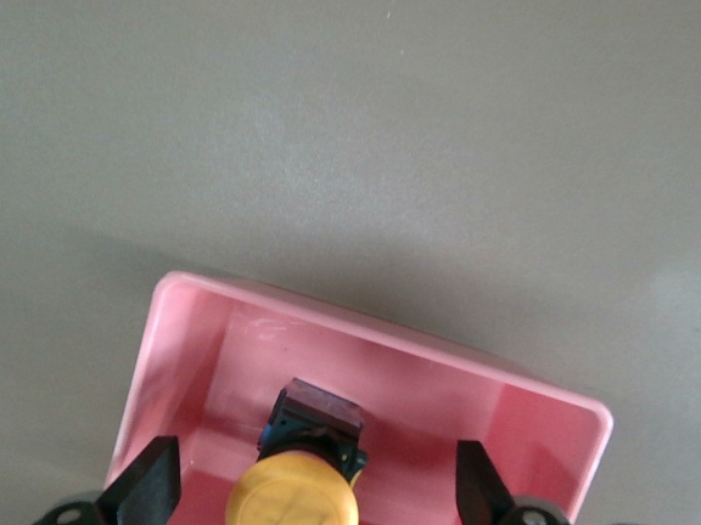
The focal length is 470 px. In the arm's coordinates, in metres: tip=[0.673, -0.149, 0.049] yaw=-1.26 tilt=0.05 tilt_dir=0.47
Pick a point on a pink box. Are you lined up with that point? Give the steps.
Pink box: at (387, 333)
Going straight down, the gripper lands at: (322, 451)
Gap right in the image ~ 0.022 m
Gap up in the image ~ 0.043 m
Image right, in the arm's axes = (cos(yaw), sin(yaw)) = (cos(-1.26), sin(-1.26)) = (0.306, -0.952)
Image up, in the arm's axes = (-sin(yaw), cos(yaw)) = (0.952, 0.306)
Move = gap right * image right + gap up * image up = 0.022 * (0.306, -0.952) + 0.043 * (0.952, 0.306) = (0.048, -0.008) m
Goal = tip + move = (0.673, -0.149) + (0.048, -0.008) = (0.721, -0.157) m
Distance to move = sqrt(0.048**2 + (-0.008)**2) = 0.049 m
Lined up (within 0.02 m)? 0.049 >= 0.02, so no
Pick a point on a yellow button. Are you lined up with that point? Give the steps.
Yellow button: at (292, 512)
Going straight down, the gripper lands at: (322, 451)
Gap right in the image ~ -0.007 m
Gap up in the image ~ -0.004 m
Image right, in the arm's axes = (cos(yaw), sin(yaw)) = (cos(-1.26), sin(-1.26)) = (0.306, -0.952)
Image up, in the arm's axes = (-sin(yaw), cos(yaw)) = (0.952, 0.306)
Move = gap right * image right + gap up * image up = -0.007 * (0.306, -0.952) + (-0.004) * (0.952, 0.306) = (-0.006, 0.005) m
Goal = tip + move = (0.673, -0.149) + (-0.006, 0.005) = (0.667, -0.144) m
Distance to move = sqrt((-0.006)**2 + 0.005**2) = 0.008 m
Lined up (within 0.02 m)? 0.008 < 0.02, so yes
